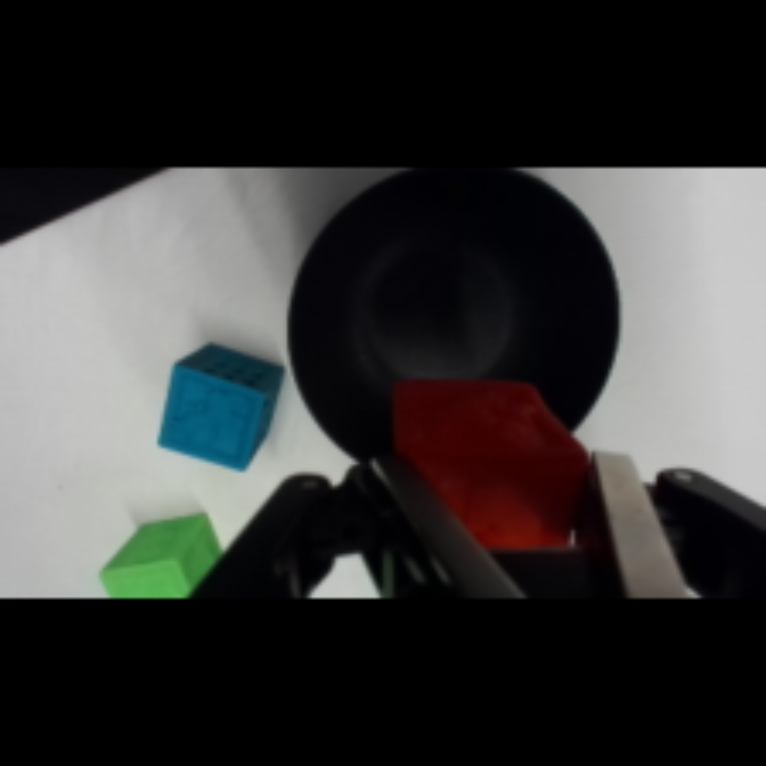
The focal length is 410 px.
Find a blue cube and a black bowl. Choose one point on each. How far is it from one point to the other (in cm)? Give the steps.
Blue cube: at (220, 401), depth ~ 24.5 cm
Black bowl: at (429, 275), depth ~ 26.7 cm
Difference across the image ~ 15.0 cm
Depth difference = 26.7 - 24.5 = 2.2 cm
Total distance = sqrt(difference across the image**2 + depth difference**2) = sqrt(15.0**2 + 2.2**2) = 15.2 cm
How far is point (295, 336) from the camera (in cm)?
23.4
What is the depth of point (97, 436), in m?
0.306
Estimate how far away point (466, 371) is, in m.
0.285
